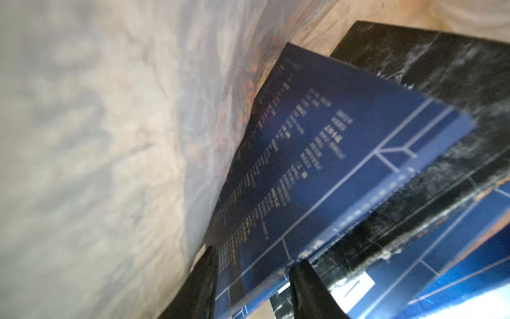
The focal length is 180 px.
the black book at (441, 83) offset left or right of the jaws: right: 4.4 inches
lateral gap from the fingertips to the navy book at (331, 165): right: 1.3 inches
the black book at (441, 83) axial distance ahead of gripper: 2.0 inches
the navy book at (331, 165) forward distance from tips along the approach axis: 0.3 inches
TCP vertical move in camera frame for the navy book at (331, 165): up
